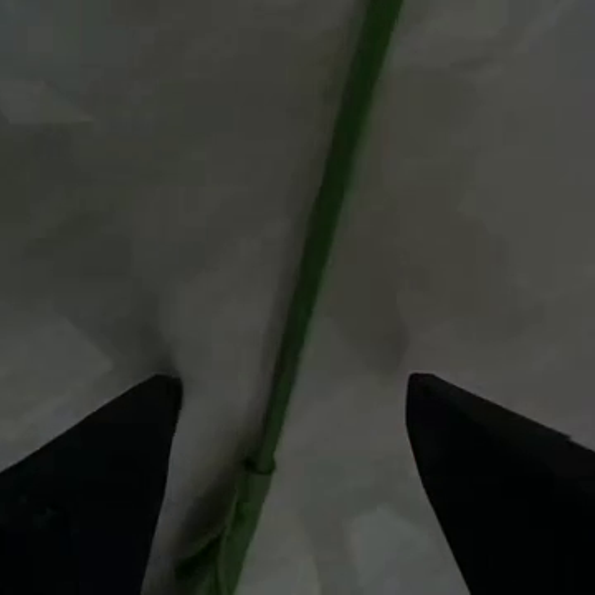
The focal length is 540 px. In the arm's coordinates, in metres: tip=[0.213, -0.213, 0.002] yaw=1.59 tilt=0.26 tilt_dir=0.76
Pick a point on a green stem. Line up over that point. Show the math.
Green stem: at (313, 283)
Spot straight below the gripper: (280, 368)
Offset right in the image ≈ 0.005 m
Offset up in the image ≈ 0.021 m
Image right, in the arm's axes = (cos(yaw), sin(yaw)) = (cos(1.59), sin(1.59)) = (-0.019, 1.000)
Image up, in the arm's axes = (-sin(yaw), cos(yaw)) = (-1.000, -0.019)
Move = offset right × image right + offset up × image up = 0.005 × (-0.019, 1.000) + 0.021 × (-1.000, -0.019) = (-0.021, 0.005) m
Target = tip + move = (0.213, -0.213) + (-0.021, 0.005) = (0.192, -0.208) m
Length of the move = √((-0.021)² + 0.005²) = 0.022 m
Lined up already (within 0.02 m)? 0.022 ≥ 0.02, so no
